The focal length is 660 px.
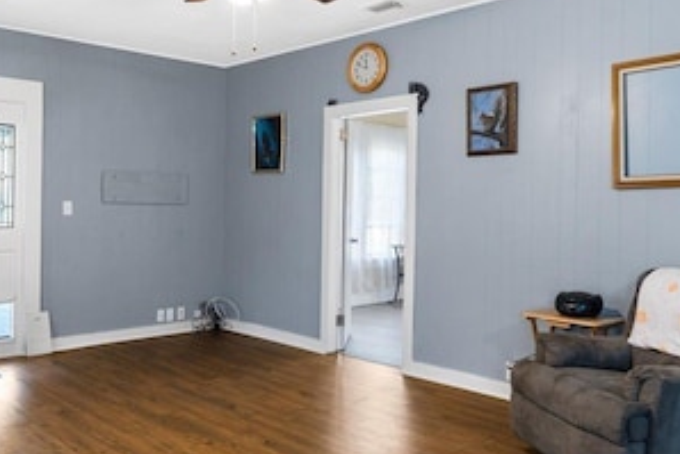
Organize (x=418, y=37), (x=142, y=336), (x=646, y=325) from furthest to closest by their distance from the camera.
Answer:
(x=142, y=336) → (x=418, y=37) → (x=646, y=325)

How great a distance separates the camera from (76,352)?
18.4 feet

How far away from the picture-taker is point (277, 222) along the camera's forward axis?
633 centimetres

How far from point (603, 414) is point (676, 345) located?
767mm

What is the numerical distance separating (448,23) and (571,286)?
212 centimetres

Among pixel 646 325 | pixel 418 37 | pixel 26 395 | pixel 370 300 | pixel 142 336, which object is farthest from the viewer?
pixel 370 300

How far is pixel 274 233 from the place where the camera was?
250 inches

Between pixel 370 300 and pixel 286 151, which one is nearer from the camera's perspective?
pixel 286 151

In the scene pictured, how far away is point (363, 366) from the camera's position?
5485 millimetres

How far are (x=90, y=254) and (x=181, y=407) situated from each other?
2242 millimetres

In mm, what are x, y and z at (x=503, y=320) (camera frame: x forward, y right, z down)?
(4663, 1110, 637)

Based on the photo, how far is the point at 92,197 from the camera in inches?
232

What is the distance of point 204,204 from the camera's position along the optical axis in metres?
6.74

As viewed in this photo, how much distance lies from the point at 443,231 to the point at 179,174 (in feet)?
9.39

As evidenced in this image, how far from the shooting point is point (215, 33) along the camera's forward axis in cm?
547

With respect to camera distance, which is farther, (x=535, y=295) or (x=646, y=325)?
(x=535, y=295)

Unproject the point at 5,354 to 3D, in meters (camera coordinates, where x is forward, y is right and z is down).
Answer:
(5.36, -2.79, 1.06)

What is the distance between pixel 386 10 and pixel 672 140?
2.18 metres

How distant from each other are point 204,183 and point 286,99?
129cm

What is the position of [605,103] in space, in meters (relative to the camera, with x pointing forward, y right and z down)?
(4.18, 1.64, -0.78)

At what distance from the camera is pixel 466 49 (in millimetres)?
4862

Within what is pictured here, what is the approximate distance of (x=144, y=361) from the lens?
17.6 feet

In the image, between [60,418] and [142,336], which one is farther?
[142,336]
